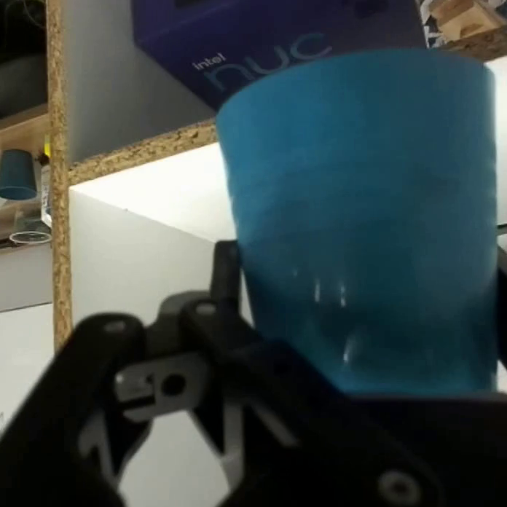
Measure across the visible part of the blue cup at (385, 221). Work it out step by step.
Physical size ≈ 6.8 cm
Edges: (236, 224), (495, 220)
Size in the image = √((495 - 236)² + (224 - 220)²) = 259 px
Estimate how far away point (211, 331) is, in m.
0.110
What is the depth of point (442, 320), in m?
0.129
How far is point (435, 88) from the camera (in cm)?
12.7
